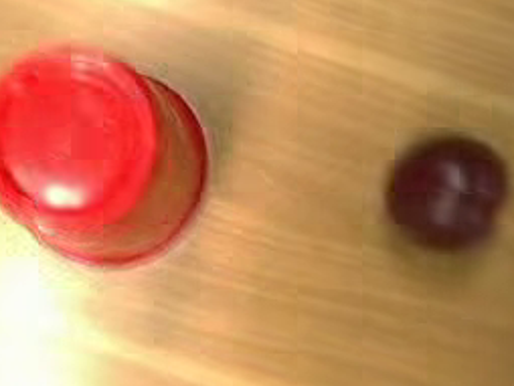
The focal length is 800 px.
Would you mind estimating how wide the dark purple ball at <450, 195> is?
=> About 1.8 in.
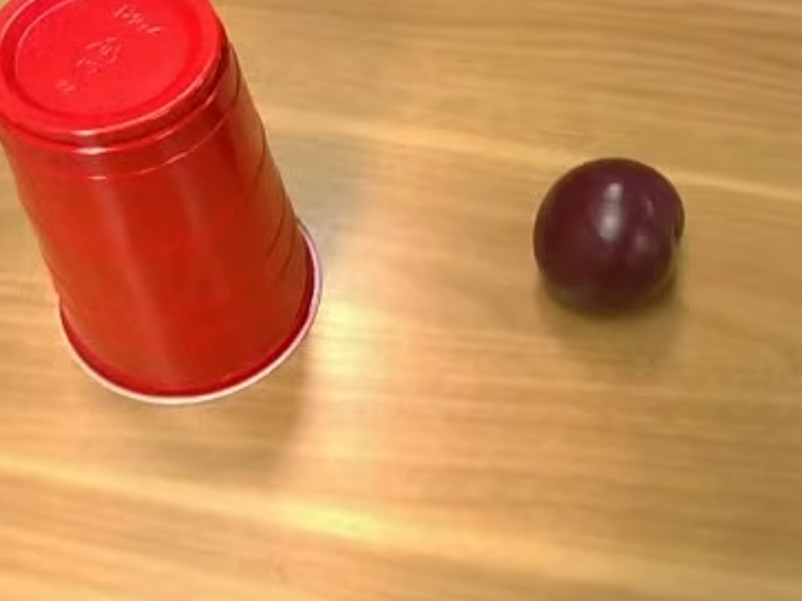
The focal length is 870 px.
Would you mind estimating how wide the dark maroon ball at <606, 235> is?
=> About 1.9 in.
